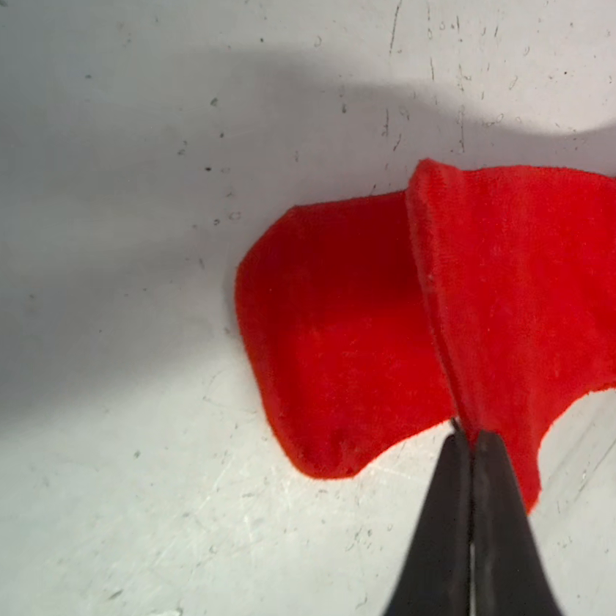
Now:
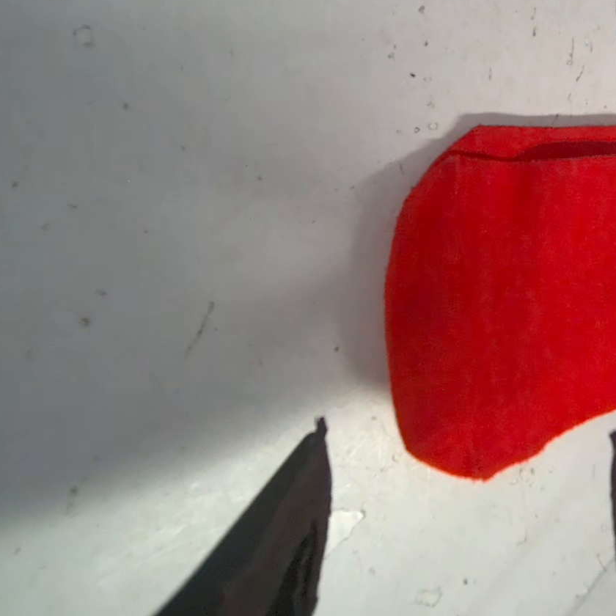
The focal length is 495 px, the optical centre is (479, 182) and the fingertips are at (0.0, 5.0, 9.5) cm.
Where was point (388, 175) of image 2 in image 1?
[186, 272]
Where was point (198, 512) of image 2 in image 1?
out of view
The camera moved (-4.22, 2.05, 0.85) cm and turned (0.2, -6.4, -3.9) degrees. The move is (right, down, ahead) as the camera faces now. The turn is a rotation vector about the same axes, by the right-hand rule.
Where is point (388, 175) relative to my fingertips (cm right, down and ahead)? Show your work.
Match in image 1: (186, 272)
Lens distortion: small
Without the rotation = (186, 272) rotated by (-0.2, 6.4, 3.9) degrees = (251, 251)
Shift in x = 251 - 388 = -137 px
Pixels from centre = 251 - 479 = -228 px
Depth = (focal length * move right - pixels from centre * move ahead) / shift = (495 * (-4.22) - (-228) * 0.85) / (-137) = (-2088.9 - (-193.8)) / (-137) = -1895.1 / (-137) = 13.8 cm
Right of the camera = (x - centre x) * depth / focal length = (388 - 479) * 13.8 / 495 = -2.5 cm
Down from the camera = (y - centre y) * depth / focal length = (175 - 182) * 13.8 / 495 = -0.2 cm
Offset = (right, down, depth) - fingertips = (-2.5, -0.2, 13.8) - (0.0, 5.0, 9.5) = (-2.5, -5.2, 4.3) cm
Between the fingers? no
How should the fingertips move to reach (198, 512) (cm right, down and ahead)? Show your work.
Match in image 1: out of view, so can't triangulate
Depth ~ 11.8 cm
Right of the camera ~ -6.7 cm
Down from the camera ~ 7.4 cm
Offset = (right, down, depth) - fingertips = (-6.7, 7.4, 11.8) - (0.0, 5.0, 9.5) = (-6.7, 2.4, 2.3) cm
Between the fingers? no
